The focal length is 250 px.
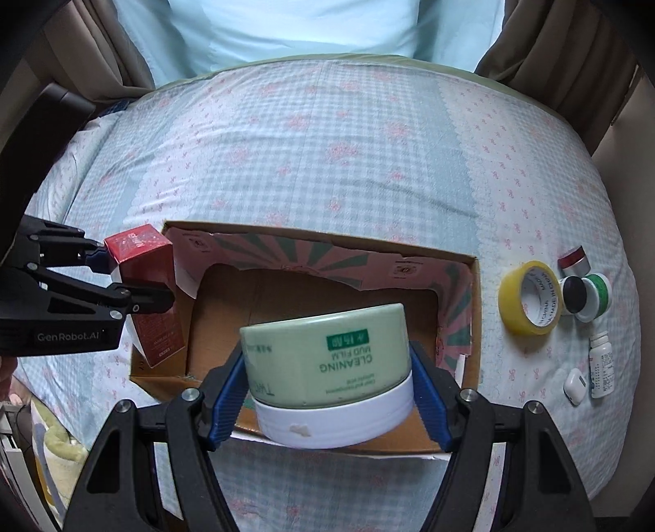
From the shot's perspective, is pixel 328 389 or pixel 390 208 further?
pixel 390 208

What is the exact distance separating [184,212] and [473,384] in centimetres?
43.1

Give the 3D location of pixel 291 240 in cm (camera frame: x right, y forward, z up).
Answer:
(-3.2, 21.6, 3.5)

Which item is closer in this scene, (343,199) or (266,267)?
(266,267)

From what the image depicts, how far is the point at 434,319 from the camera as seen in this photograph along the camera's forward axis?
0.892 feet

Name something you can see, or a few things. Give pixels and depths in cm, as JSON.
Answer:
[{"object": "yellow tape", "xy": [527, 299], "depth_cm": 26.7}, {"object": "cardboard box", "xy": [475, 327], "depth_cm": 17.7}, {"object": "green jar", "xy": [328, 348], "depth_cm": 7.5}, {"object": "bed", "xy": [328, 143], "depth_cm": 35.2}]

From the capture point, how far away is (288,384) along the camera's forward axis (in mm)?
75

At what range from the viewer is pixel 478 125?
0.348 m

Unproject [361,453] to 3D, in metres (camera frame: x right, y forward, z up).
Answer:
(0.025, 0.154, -0.130)

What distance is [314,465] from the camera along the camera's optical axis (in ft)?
0.767

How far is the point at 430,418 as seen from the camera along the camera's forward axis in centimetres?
7.5

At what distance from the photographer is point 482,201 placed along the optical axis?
307 mm

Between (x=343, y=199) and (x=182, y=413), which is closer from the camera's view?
(x=182, y=413)

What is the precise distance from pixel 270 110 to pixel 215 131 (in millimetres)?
114

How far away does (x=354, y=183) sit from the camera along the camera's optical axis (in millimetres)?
328

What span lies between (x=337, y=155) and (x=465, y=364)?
0.322m

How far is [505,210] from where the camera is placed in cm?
30.1

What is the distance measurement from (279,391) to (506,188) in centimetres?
42.5
